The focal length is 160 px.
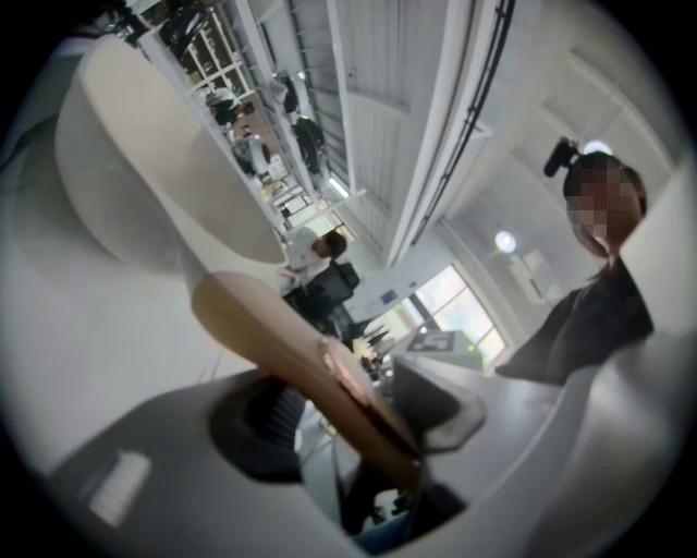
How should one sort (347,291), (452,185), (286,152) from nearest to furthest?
1. (286,152)
2. (347,291)
3. (452,185)

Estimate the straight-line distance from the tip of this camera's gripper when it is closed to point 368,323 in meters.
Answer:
4.25

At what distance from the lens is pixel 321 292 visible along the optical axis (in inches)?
67.64

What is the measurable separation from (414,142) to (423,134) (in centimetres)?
15.5

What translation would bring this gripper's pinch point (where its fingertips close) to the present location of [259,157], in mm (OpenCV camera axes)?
(-659, -935, 822)

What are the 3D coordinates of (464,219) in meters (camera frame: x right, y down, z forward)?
(3.855, -2.018, 4.683)

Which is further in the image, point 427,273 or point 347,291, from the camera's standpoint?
point 427,273

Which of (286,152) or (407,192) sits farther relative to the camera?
(407,192)

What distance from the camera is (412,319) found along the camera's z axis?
439.1 cm

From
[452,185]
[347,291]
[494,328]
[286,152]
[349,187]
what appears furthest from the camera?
[494,328]

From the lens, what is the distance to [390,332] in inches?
168.74

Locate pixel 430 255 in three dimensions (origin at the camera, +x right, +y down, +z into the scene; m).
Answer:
(2.518, -0.745, 4.778)

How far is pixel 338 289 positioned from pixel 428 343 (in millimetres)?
1658

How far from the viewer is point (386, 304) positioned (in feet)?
14.52

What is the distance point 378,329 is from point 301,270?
3363 mm

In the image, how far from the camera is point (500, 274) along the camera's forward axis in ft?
12.80

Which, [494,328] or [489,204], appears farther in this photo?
[494,328]

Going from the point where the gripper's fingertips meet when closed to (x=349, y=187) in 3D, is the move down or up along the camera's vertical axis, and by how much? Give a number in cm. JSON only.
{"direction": "up", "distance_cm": 99.1}

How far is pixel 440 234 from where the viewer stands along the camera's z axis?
496.2 cm

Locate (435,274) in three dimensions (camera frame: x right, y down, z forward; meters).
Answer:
(2.586, -0.162, 4.649)

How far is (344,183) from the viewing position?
5.250 feet

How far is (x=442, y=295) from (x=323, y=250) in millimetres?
4529

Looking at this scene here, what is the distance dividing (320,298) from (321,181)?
1.14m

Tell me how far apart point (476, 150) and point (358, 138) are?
2463mm

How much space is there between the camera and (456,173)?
2.81 m

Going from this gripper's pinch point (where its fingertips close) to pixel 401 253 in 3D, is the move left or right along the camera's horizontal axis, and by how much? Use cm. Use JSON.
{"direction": "right", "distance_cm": 126.4}

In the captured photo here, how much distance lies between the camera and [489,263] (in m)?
4.06
